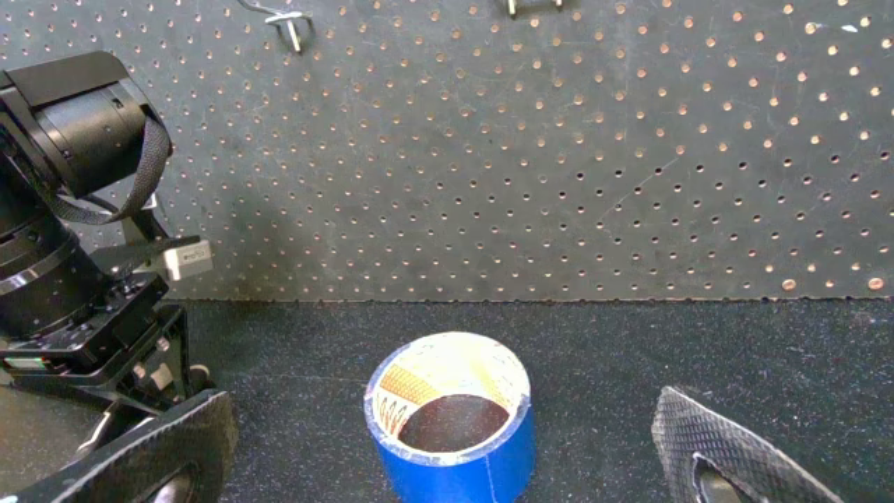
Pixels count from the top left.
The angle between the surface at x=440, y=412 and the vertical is 88°.
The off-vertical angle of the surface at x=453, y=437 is 90°.
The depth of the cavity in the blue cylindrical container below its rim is 5.6 cm.
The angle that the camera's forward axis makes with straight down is 61°.
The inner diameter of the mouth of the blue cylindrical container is 7.9 cm.
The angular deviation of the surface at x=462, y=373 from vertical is 9°.
